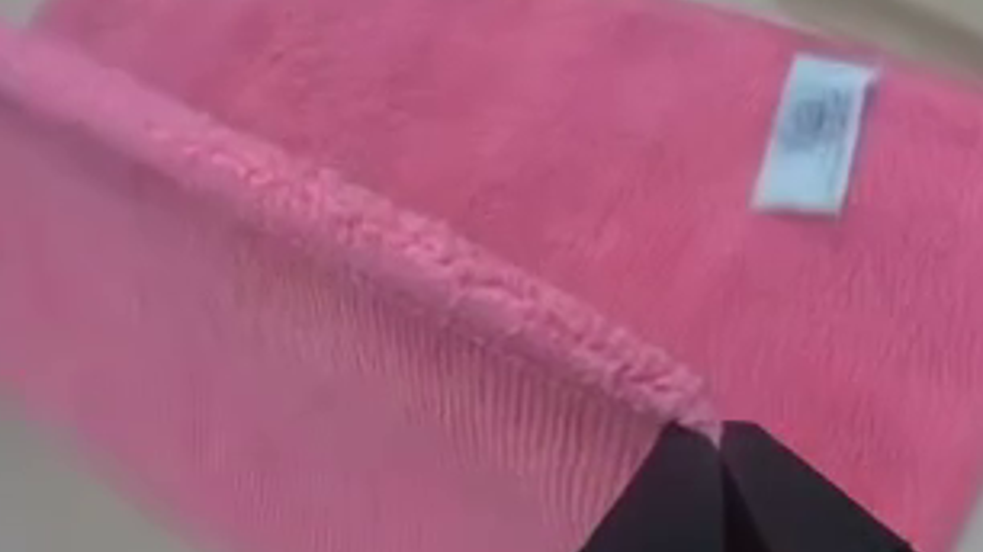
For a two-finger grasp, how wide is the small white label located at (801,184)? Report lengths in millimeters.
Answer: Around 20 millimeters across.
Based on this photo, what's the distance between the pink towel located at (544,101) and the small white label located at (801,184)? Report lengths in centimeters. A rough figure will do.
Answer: Around 7 centimeters, point to point.
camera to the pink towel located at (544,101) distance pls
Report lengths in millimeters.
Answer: About 263 millimeters from the camera.
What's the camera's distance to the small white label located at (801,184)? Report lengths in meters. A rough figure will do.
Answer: Approximately 0.23 meters.
